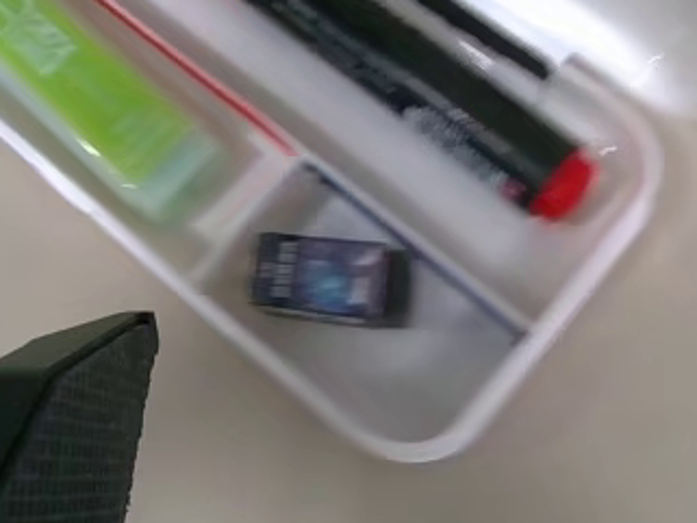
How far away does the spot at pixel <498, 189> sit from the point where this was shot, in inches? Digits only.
7.3
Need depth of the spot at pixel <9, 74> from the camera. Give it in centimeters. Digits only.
19.7
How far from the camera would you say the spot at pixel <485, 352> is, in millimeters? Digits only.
189
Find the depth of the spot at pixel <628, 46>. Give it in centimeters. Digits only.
19.0
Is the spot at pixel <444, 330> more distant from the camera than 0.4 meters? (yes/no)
no
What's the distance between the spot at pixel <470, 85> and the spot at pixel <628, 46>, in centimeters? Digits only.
3.9
